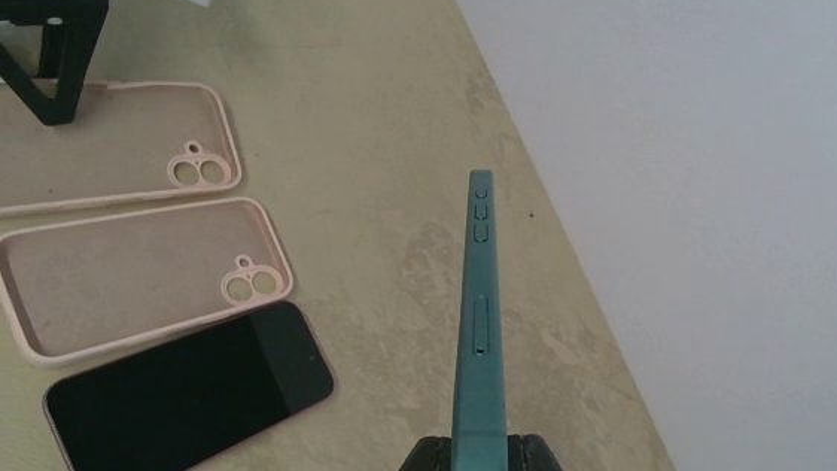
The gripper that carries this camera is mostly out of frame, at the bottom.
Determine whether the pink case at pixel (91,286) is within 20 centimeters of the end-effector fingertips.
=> no
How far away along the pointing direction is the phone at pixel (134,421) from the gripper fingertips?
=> 16 centimeters along the approach axis.
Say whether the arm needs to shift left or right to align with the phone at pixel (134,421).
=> Hmm, left.
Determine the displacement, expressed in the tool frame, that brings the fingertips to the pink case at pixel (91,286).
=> Move 22 centimeters left, 8 centimeters down and 21 centimeters forward.
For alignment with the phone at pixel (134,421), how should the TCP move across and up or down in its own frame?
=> The sideways and vertical offset from the gripper's axis to the phone at pixel (134,421) is 18 centimeters left and 14 centimeters down.
